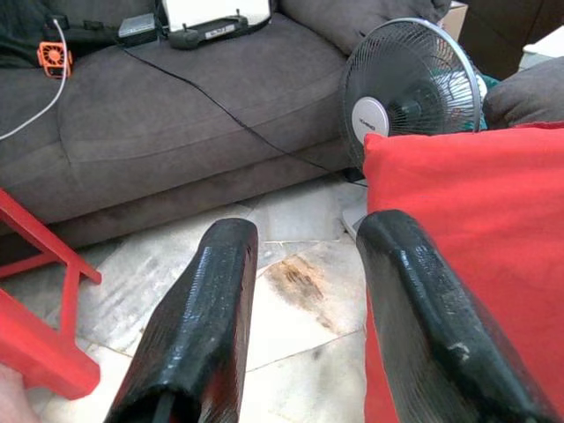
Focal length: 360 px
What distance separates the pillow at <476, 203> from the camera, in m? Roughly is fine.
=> 0.33
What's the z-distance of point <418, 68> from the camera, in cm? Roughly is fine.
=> 59
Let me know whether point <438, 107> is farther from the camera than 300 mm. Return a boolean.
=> true
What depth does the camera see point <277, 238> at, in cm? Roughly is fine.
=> 99
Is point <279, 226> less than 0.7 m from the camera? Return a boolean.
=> false
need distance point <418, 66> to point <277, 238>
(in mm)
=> 558
